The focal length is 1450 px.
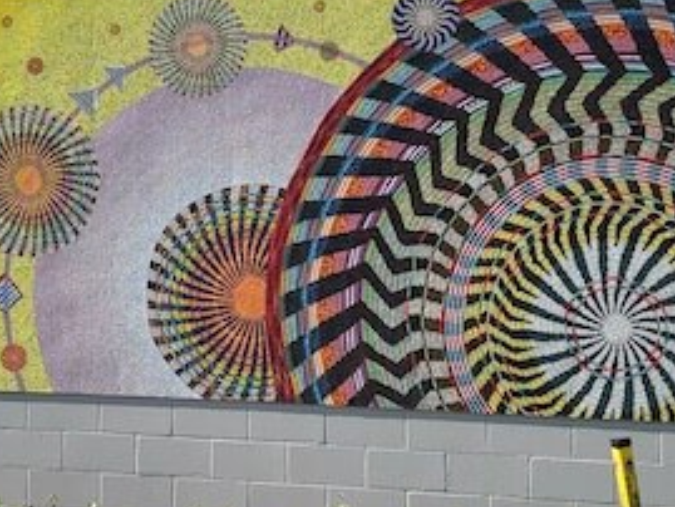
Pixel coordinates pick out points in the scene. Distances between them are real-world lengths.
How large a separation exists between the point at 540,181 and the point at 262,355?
1.69 meters

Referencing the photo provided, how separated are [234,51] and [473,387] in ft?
6.93

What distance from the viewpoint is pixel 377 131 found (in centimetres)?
739

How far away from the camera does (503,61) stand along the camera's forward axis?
7258 millimetres

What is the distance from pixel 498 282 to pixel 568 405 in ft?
2.26

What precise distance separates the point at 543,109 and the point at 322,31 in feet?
3.91

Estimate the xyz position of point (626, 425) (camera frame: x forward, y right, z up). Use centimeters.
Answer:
(729, 140, -83)

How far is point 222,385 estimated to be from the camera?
7.64m

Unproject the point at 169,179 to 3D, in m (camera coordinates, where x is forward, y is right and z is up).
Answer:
(7.64, -0.89, 0.39)

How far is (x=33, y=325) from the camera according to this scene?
784 centimetres

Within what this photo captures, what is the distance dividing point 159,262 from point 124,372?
63 cm

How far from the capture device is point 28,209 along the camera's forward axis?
7.80 metres

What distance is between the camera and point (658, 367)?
23.8 feet

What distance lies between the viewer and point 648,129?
7.14 m

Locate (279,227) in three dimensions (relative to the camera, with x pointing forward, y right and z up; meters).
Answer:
(7.52, -0.30, 0.14)

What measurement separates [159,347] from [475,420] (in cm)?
169

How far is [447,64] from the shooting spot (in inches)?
288

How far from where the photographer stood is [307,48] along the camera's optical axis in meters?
7.45
